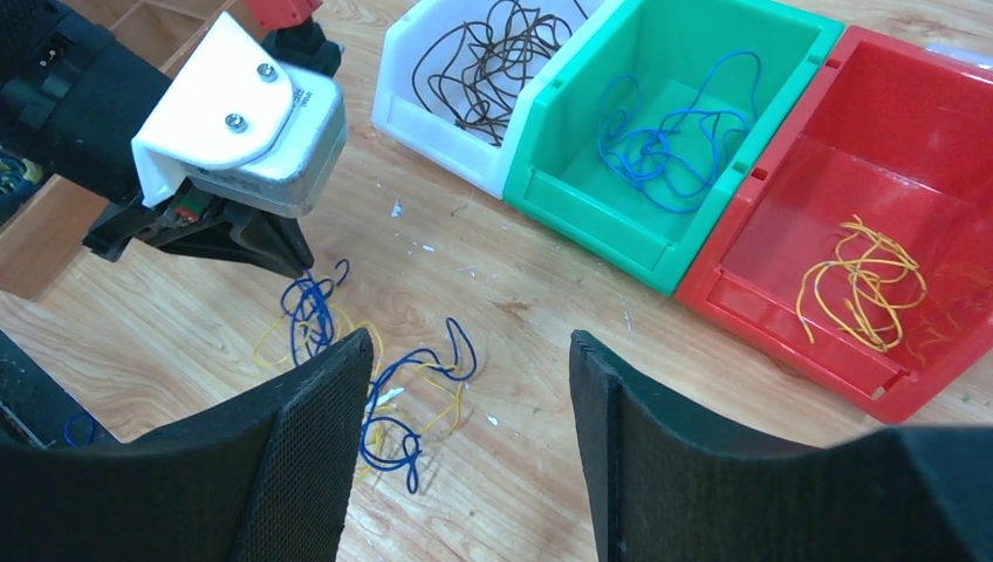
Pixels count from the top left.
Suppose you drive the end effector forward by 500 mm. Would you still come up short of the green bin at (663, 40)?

nope

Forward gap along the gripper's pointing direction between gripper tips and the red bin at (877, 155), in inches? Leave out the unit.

7.4

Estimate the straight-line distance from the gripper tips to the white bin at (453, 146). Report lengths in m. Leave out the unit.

0.214

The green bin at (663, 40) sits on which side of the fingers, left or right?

right

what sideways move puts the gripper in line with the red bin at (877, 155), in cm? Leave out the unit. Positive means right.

25.4

